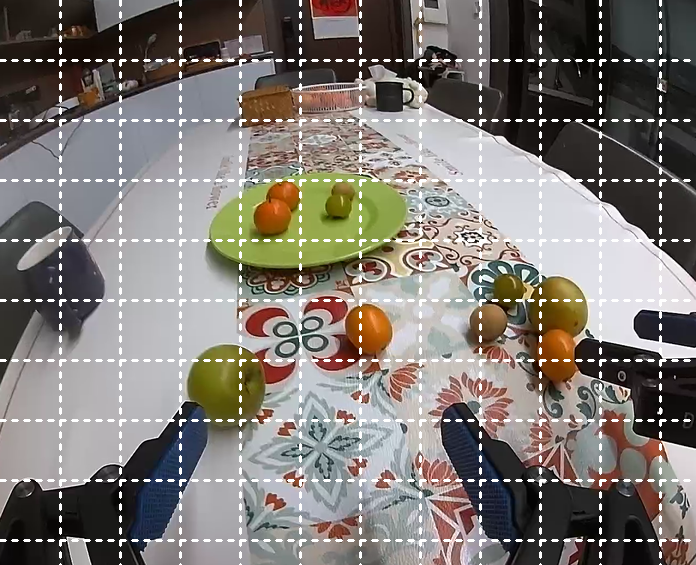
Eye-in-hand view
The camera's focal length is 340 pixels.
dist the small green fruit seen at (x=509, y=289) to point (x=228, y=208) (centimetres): 33
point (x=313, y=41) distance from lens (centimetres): 196
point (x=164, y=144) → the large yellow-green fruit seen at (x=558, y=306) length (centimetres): 219
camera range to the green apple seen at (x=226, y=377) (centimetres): 17
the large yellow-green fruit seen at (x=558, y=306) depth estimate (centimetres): 21
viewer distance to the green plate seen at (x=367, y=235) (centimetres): 33
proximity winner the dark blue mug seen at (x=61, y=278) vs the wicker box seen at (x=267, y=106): dark blue mug
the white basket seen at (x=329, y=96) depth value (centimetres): 93
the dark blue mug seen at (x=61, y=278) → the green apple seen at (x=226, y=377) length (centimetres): 23
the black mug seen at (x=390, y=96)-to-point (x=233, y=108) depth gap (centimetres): 84
